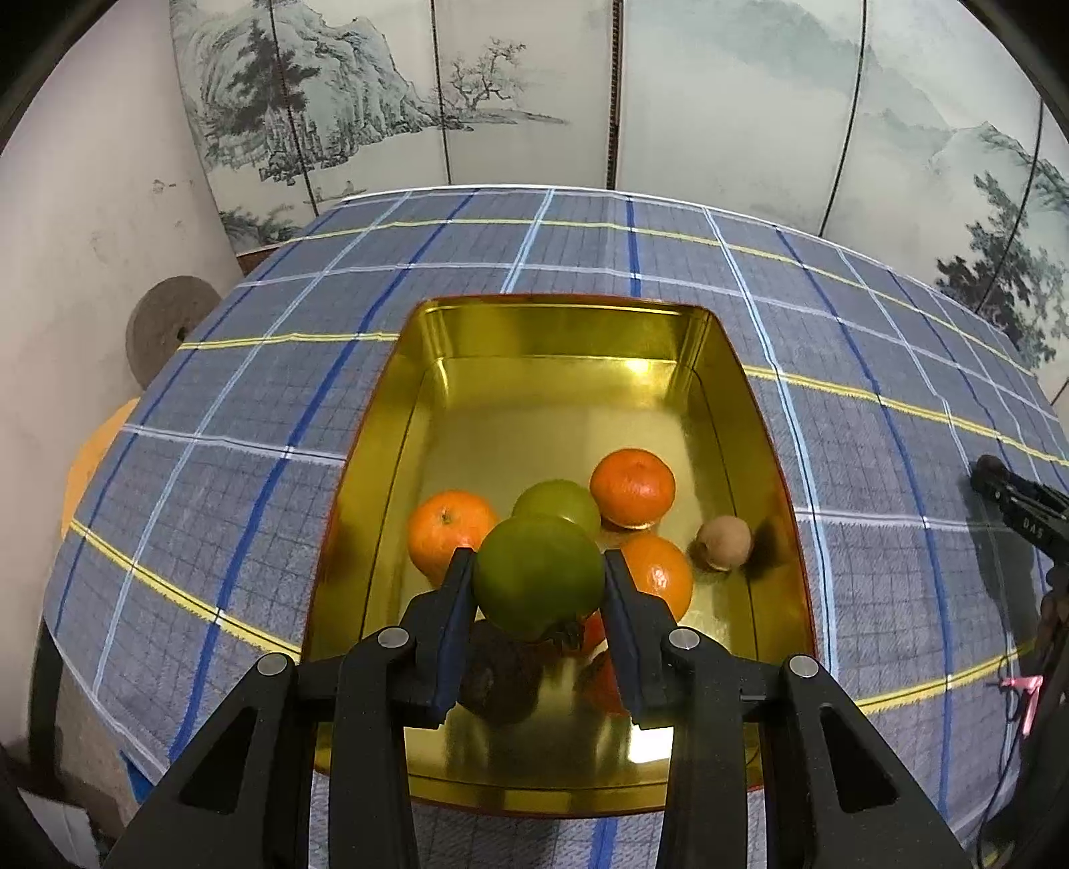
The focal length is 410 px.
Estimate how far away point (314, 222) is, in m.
0.467
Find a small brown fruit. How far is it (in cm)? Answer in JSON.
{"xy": [725, 541], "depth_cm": 16.0}
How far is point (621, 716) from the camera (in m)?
0.139
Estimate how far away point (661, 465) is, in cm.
17.8
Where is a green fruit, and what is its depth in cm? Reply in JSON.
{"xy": [540, 577], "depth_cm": 9.7}
